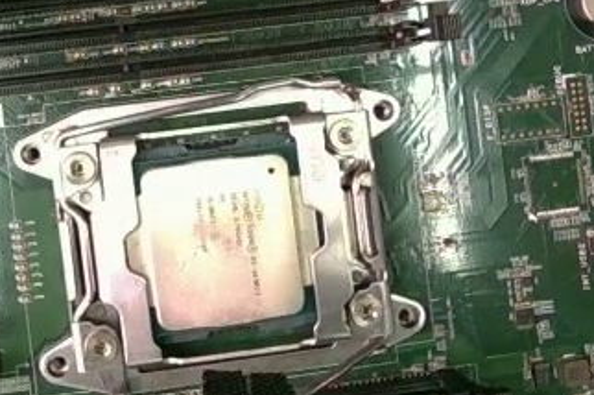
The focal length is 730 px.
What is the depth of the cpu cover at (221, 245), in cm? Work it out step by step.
True size ≈ 8.3 cm
Opposite edges: (65, 266), (381, 225)
Apparent size = sqrt((381 - 65)^2 + (266 - 225)^2) = 319 px
Depth = focal length * true size / apparent size = 730 * 8.3 / 319 = 19.0 cm
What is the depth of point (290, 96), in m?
0.19
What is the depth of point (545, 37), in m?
0.20
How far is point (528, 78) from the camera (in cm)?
19.9
